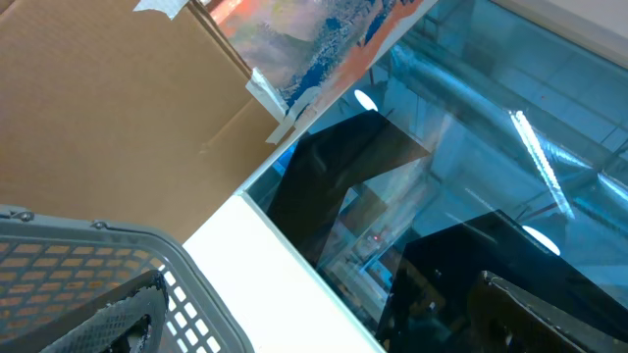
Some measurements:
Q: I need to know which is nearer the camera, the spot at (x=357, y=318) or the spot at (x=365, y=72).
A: The spot at (x=357, y=318)
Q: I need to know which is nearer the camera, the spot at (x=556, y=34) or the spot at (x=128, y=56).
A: The spot at (x=128, y=56)
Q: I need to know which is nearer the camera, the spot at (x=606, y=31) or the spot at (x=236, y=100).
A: The spot at (x=236, y=100)
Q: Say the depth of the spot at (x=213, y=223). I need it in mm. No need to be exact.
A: 900 mm
